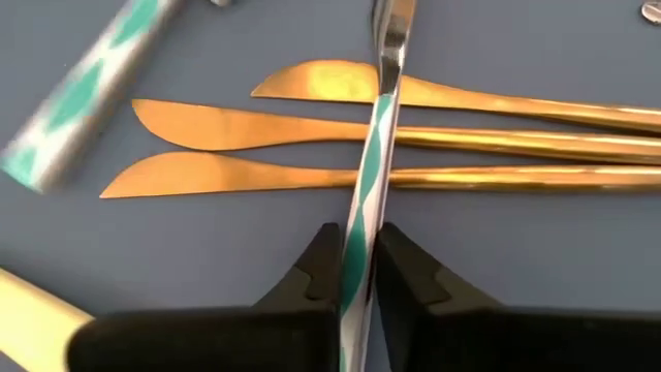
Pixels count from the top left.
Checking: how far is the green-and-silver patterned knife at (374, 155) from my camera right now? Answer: approx. 4.0 in
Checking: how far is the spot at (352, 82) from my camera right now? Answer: approx. 4.2 in
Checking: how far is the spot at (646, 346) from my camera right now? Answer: approx. 1.4 in
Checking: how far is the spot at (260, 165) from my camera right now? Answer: approx. 4.3 in
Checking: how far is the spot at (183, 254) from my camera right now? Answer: approx. 4.3 in
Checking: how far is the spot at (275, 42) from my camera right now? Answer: approx. 4.4 in
